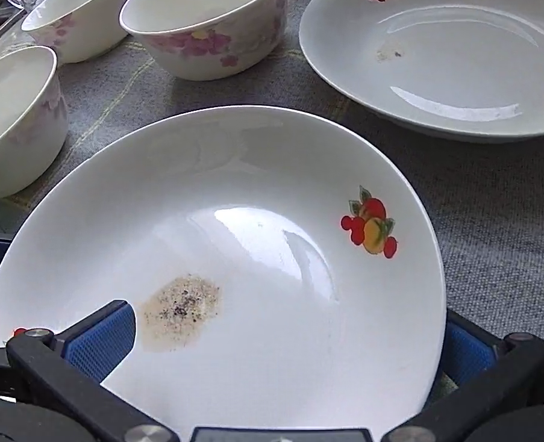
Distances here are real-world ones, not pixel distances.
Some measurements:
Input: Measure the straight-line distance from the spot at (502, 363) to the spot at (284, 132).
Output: about 5.3 in
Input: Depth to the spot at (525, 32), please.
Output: about 8.8 in
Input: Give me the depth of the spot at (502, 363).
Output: about 3.0 in
